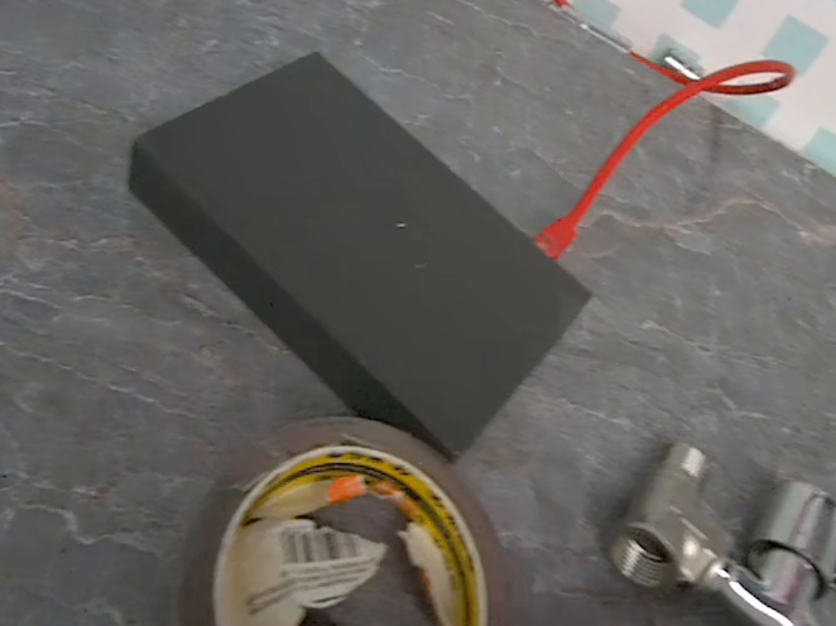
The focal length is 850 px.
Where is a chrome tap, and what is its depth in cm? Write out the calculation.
Position in the image: (789, 582)
Endpoints: (737, 614), (802, 482)
Apparent size = √((802 - 737)² + (614 - 482)²) = 147 px
Physical size ≈ 5.6 cm
Depth = focal length × physical size / apparent size = 850 × 5.6 / 147 = 32.4 cm
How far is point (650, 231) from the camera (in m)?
0.43
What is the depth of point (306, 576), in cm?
24.3
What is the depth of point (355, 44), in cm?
43.3
